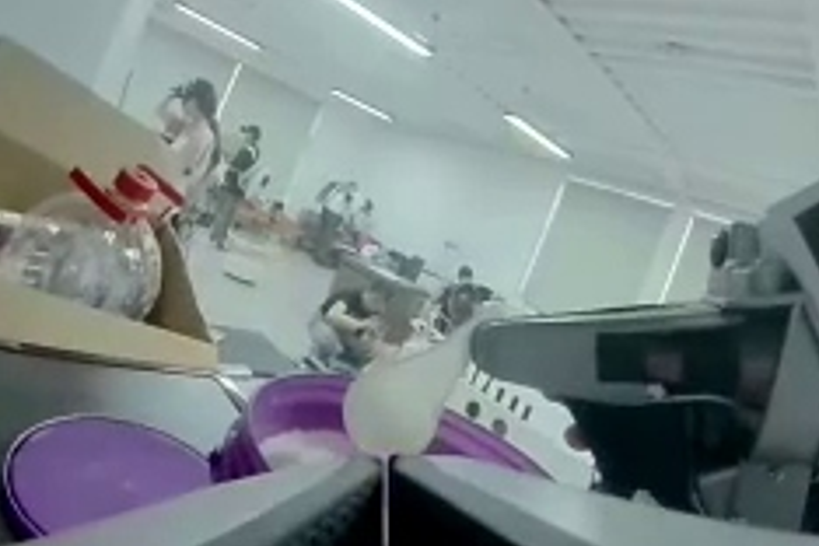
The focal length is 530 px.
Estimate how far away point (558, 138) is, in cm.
453.3
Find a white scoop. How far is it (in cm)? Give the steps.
Position in the image: (386, 404)
Edge pixels: (369, 365), (445, 401)
Apparent span = √((445 - 369)² + (401 - 365)²) = 84 px
Actual span ≈ 4.1 cm
Depth = focal length · actual span / apparent span = 530 · 4.1 / 84 = 25.9 cm
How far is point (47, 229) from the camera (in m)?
0.72
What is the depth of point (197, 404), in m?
0.50
